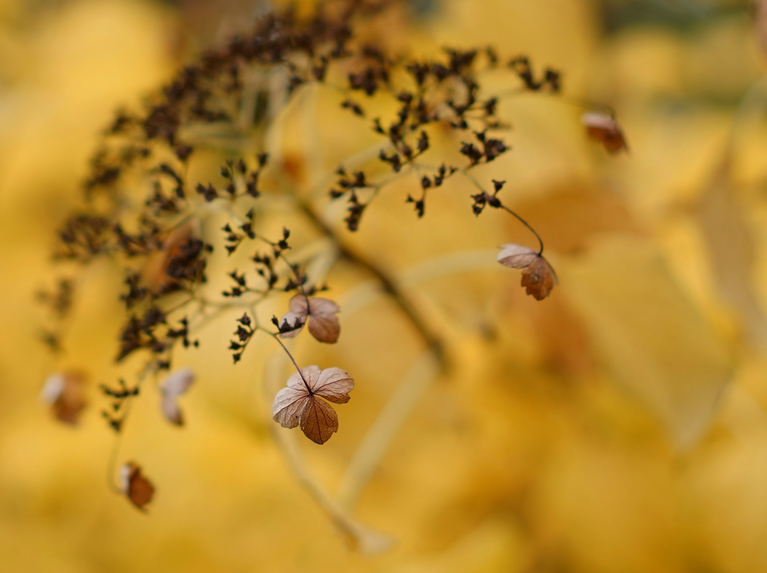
[request] Which object has the greater depth, the thin curved stem located at 384,284 or the pale pink petal located at 174,391?
[reply] thin curved stem
[request] Please determine how far apart the pale pink petal located at 174,391 and the thin curved stem located at 384,284 are. Measure in centimeters. No need to be exact. Number only.
[reply] 10
